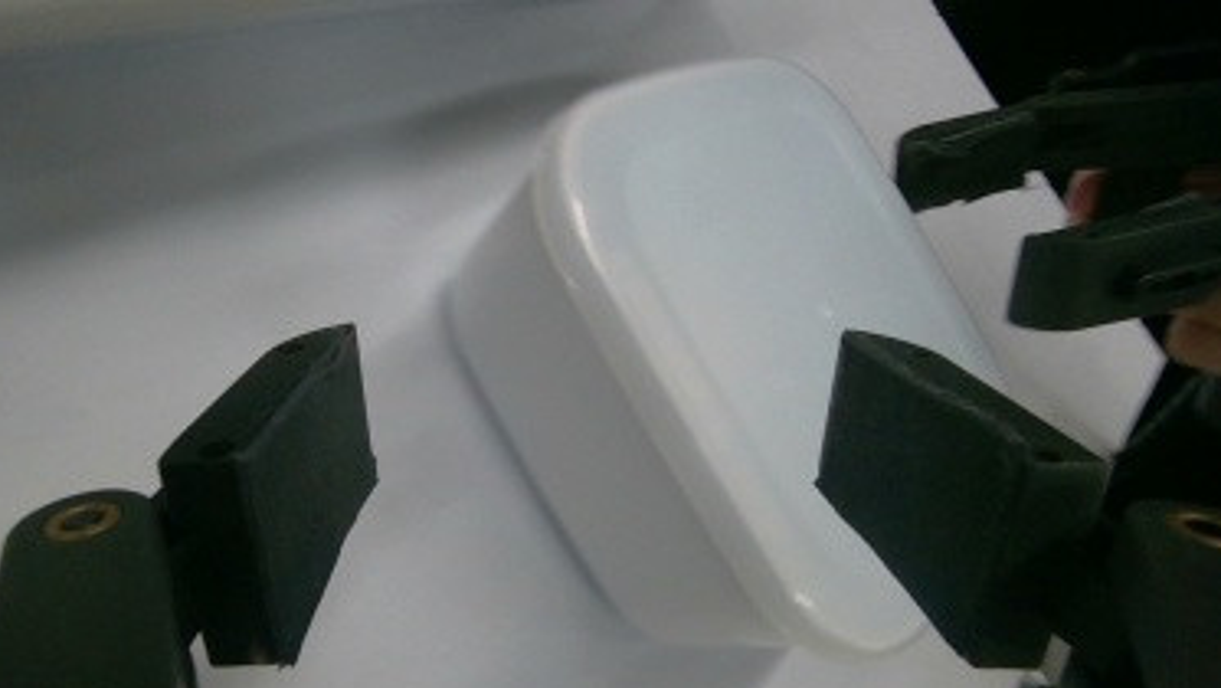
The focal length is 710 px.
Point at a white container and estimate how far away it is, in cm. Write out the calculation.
Location: (705, 237)
Opposite edges: (579, 103), (896, 646)
Apparent size = sqrt((896 - 579)^2 + (646 - 103)^2) = 629 px
Actual size ≈ 12.3 cm
Depth = focal length * actual size / apparent size = 710 * 12.3 / 629 = 13.9 cm
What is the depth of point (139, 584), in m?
0.063
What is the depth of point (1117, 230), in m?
0.152
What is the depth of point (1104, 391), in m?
0.384
